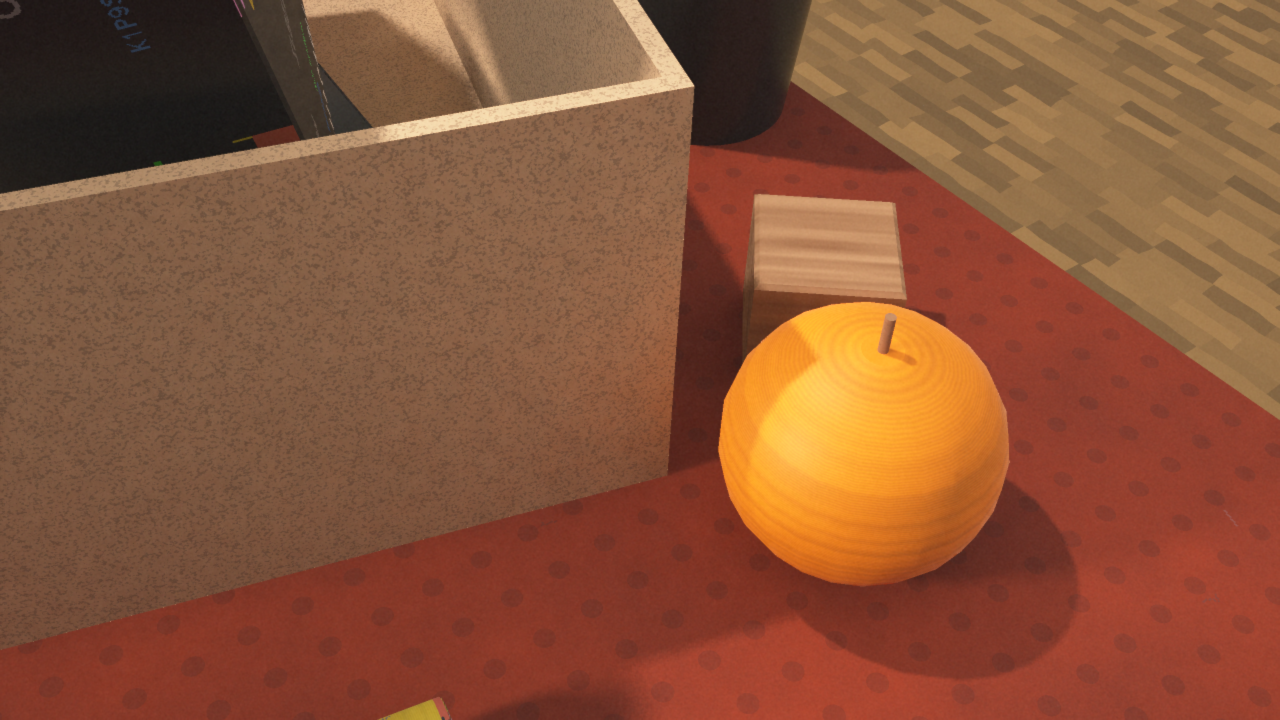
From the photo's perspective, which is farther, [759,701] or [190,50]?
[759,701]

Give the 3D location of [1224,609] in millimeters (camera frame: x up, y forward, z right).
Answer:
(-61, 309, 142)

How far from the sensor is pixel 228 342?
0.252 metres

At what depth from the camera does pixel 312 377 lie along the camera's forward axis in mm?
266

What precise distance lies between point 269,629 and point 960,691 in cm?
16.1

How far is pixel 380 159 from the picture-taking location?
23.4 cm

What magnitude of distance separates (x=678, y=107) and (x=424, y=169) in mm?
51

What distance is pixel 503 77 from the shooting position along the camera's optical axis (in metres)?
0.395

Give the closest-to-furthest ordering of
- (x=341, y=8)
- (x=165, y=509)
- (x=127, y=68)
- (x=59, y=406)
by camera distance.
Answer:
(x=127, y=68) < (x=59, y=406) < (x=165, y=509) < (x=341, y=8)

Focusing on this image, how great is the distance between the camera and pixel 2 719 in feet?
0.918

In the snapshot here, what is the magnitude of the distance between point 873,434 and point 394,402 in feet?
0.342

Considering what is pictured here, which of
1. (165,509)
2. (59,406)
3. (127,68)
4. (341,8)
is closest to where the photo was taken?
(127,68)

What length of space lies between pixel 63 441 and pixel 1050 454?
242mm

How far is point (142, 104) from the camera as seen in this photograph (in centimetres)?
22.3

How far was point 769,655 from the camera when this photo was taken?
0.296 meters

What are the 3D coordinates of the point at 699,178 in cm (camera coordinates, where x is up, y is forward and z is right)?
(6.0, 42.1, 2.0)

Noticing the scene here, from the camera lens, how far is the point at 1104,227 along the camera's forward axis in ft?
5.348

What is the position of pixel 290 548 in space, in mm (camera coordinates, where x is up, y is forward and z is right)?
(-45, 302, -83)

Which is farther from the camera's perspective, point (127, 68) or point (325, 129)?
point (325, 129)

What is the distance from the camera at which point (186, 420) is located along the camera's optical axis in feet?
0.860

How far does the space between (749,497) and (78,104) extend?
158 mm

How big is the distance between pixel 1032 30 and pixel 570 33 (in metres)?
1.815
